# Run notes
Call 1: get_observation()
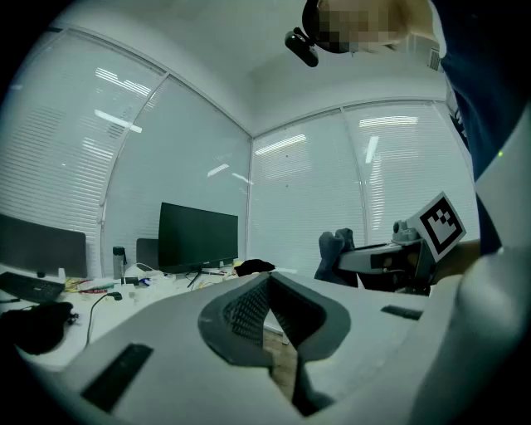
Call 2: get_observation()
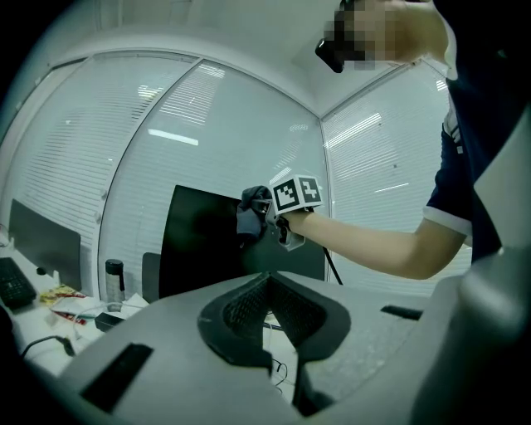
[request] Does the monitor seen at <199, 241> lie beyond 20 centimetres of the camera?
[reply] yep
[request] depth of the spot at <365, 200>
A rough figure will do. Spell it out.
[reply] sixty-nine centimetres
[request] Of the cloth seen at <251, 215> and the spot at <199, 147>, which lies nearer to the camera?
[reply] the cloth seen at <251, 215>
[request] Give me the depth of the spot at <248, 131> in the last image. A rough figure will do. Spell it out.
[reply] sixty-seven centimetres
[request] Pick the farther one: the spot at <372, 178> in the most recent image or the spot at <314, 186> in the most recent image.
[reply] the spot at <372, 178> in the most recent image
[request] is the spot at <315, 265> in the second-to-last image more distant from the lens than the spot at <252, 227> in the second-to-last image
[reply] nope
